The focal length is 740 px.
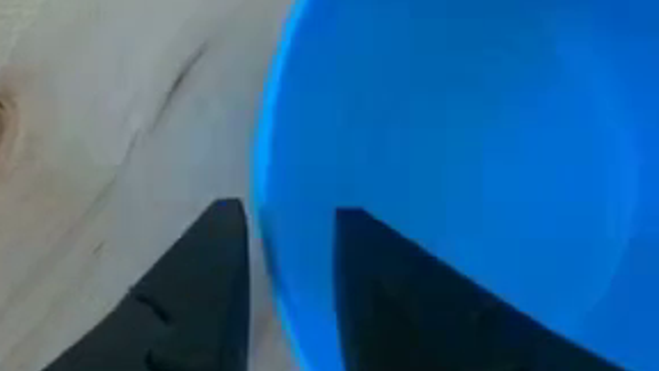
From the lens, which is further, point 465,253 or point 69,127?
point 465,253

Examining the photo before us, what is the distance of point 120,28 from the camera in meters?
0.14

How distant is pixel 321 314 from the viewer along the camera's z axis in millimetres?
128

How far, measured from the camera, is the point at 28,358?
14.1 centimetres

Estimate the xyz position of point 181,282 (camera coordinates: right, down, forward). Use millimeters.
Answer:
(-16, 10, 79)

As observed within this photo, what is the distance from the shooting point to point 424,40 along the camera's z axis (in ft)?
0.51

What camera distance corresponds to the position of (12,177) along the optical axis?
0.14 metres

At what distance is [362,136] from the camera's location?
0.500ft

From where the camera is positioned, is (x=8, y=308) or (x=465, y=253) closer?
(x=8, y=308)

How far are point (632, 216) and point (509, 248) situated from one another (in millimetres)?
31

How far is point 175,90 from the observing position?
14.9 centimetres

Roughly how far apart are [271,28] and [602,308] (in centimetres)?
9.5

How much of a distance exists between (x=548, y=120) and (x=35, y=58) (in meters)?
0.11

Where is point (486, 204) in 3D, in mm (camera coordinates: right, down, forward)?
(33, 4, 166)

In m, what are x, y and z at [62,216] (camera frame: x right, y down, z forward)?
(-0.053, 0.006, 0.142)

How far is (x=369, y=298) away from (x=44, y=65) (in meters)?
0.09

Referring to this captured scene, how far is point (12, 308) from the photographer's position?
0.456ft

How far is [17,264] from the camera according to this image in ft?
0.46

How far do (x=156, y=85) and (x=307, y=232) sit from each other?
0.140ft

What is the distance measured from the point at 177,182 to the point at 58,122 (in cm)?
2.7
